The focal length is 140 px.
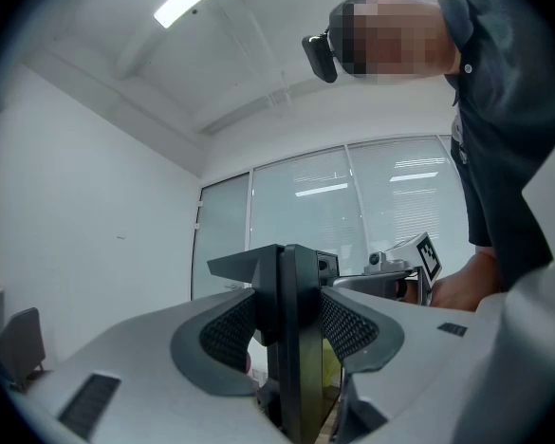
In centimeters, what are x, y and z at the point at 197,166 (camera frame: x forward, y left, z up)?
(214.8, 134.0, 91.5)

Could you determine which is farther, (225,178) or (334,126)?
(225,178)

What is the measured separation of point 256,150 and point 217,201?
32.87 inches

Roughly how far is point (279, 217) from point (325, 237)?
18.55 inches

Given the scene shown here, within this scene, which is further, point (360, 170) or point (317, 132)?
point (317, 132)

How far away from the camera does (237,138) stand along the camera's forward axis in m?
1.987

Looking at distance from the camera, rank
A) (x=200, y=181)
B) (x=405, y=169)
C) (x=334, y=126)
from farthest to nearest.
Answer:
(x=200, y=181)
(x=334, y=126)
(x=405, y=169)

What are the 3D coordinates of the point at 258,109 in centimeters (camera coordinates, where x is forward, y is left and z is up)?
(194.7, 33.3, 181.5)

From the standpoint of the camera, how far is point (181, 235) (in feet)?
5.500

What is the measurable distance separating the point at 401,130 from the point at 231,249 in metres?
2.171

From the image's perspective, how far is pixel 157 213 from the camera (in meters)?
1.423

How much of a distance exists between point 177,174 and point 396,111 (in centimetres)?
280.2

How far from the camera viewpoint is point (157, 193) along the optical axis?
1.442 meters

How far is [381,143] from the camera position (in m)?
1.055

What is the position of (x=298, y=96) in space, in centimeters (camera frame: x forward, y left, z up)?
(170.2, -28.4, 188.7)

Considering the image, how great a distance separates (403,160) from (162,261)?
2671mm

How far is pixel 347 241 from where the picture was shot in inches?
40.52

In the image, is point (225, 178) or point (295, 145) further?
point (225, 178)

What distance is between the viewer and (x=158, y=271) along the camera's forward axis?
1.333 m

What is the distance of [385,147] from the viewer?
3.379ft

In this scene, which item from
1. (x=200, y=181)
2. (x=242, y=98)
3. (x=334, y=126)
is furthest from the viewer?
(x=200, y=181)

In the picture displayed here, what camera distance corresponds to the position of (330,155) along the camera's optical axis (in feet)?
4.164

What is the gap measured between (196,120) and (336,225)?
8.466 ft
